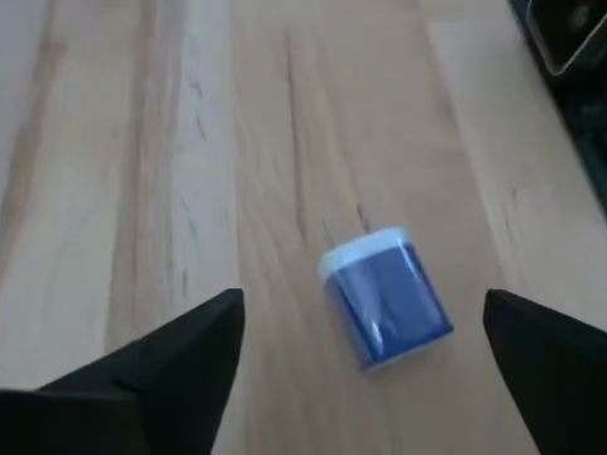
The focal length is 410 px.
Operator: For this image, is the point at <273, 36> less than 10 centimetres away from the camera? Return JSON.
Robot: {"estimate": false}
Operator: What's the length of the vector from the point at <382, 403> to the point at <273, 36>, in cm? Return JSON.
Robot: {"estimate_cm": 16.5}
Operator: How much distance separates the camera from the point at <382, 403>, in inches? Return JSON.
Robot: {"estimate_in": 4.9}
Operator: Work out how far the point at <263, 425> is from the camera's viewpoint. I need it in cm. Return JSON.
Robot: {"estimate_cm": 12.4}
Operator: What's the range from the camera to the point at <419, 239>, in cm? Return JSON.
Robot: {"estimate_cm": 14.6}
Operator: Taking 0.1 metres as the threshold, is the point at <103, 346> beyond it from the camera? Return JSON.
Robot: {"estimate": true}
